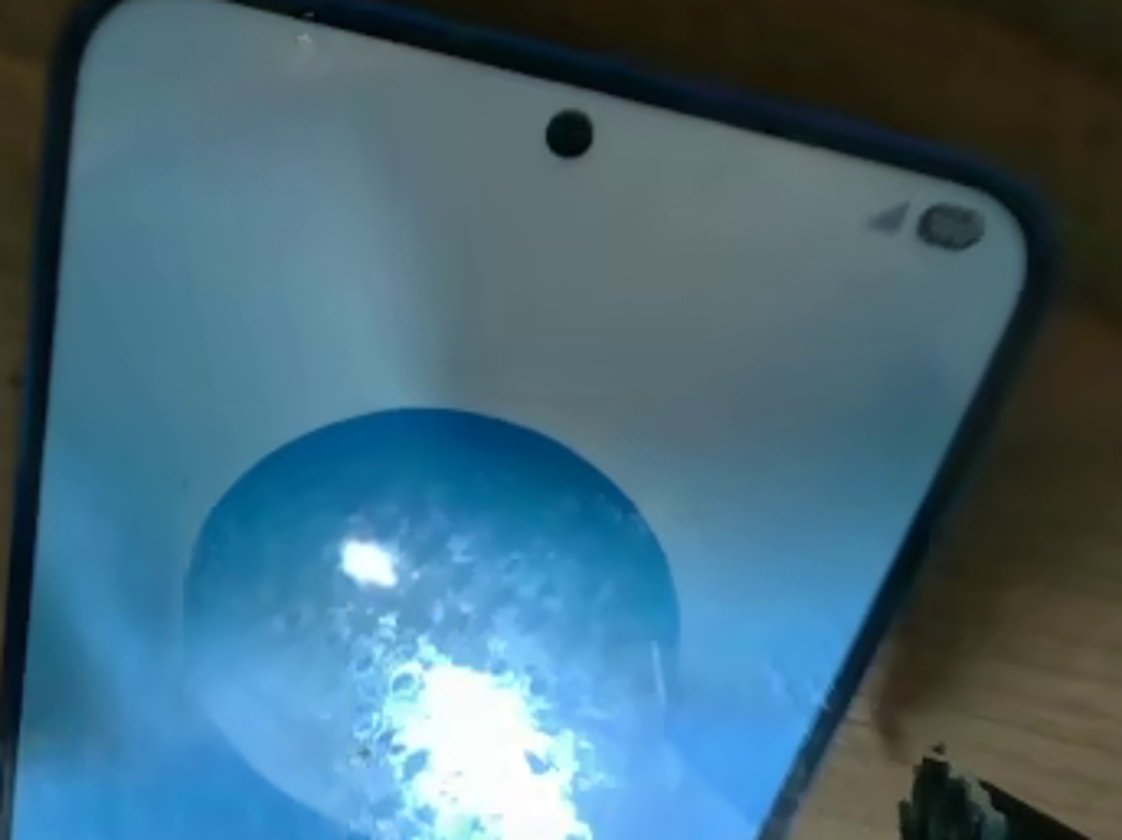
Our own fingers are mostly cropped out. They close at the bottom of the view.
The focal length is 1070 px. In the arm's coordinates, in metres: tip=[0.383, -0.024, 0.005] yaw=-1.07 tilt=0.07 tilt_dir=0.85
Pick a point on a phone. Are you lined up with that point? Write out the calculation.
Phone: at (466, 527)
Going straight down, the gripper lands at: (399, 787)
Gap right in the picture ≈ 0.006 m
Gap up in the picture ≈ 0.028 m
Picture right, in the arm's axes = (cos(yaw), sin(yaw)) = (cos(-1.07), sin(-1.07)) = (0.480, -0.877)
Picture up, in the arm's axes = (-sin(yaw), cos(yaw)) = (0.877, 0.480)
Move = gap right × picture right + gap up × picture up = 0.006 × (0.480, -0.877) + 0.028 × (0.877, 0.480) = (0.027, 0.008) m
Goal = tip + move = (0.383, -0.024) + (0.027, 0.008) = (0.410, -0.016) m
Distance to move = √(0.027² + 0.008²) = 0.028 m
Lined up (within 0.02 m)? 0.028 ≥ 0.02, so no
